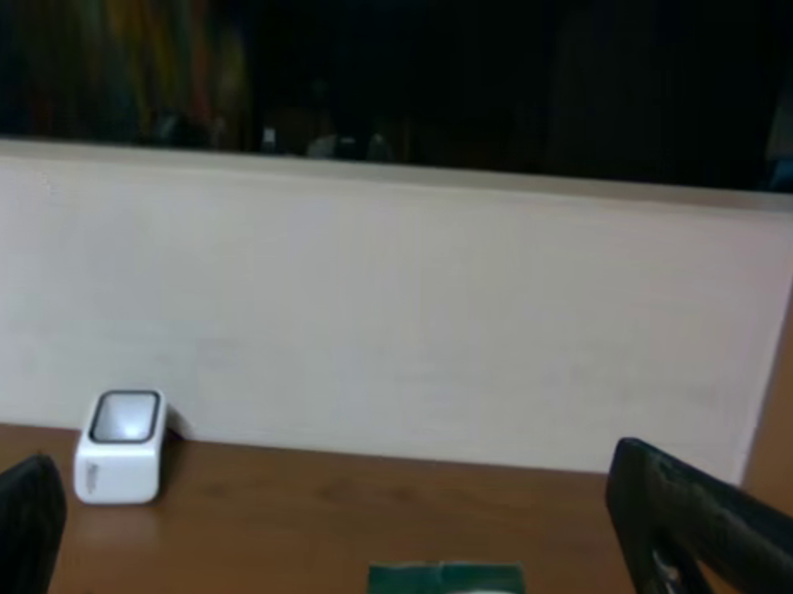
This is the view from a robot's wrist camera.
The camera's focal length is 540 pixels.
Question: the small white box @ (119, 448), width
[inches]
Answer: Somewhere near 3.5 inches.

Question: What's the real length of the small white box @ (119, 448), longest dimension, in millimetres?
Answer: Roughly 130 millimetres at its longest.

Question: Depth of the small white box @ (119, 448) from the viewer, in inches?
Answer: Roughly 23.3 inches from the viewpoint.

